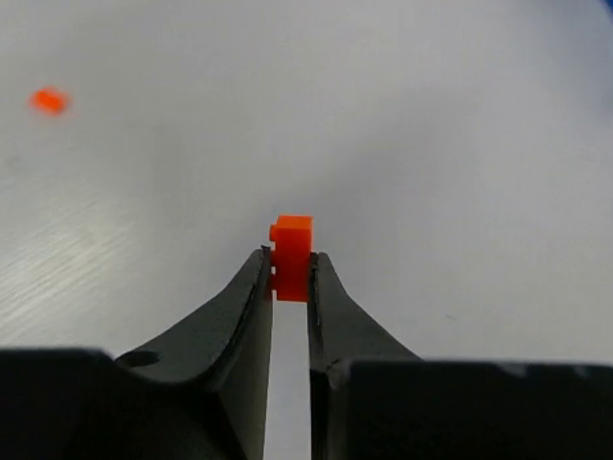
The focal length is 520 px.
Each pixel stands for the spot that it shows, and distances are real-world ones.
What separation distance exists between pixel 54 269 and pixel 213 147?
12.9 centimetres

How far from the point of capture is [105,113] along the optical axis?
0.34 m

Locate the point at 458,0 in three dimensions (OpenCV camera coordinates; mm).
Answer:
(128, -192, 422)

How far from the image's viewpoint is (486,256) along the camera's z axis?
0.41 meters

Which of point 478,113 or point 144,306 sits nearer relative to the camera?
point 144,306

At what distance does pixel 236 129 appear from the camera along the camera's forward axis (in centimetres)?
36.6

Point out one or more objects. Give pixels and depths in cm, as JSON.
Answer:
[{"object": "white table", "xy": [460, 145], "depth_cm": 41.1}, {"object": "small orange brick", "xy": [290, 244], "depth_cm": 14.3}, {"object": "loose orange lego", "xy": [47, 100], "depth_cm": 33.5}]

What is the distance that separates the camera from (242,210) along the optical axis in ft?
1.19

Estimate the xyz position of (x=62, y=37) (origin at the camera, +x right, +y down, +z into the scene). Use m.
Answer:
(-0.164, -0.129, 0.341)

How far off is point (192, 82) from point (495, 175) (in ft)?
0.81

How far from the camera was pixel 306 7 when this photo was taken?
0.39m

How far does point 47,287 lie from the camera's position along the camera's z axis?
328 mm

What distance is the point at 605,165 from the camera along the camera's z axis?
447 millimetres

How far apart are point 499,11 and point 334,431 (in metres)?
0.46

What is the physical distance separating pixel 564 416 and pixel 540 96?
1.512 ft

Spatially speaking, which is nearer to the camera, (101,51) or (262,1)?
(101,51)

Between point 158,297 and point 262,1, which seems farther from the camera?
point 262,1

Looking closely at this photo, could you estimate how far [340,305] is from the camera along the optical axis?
104 mm
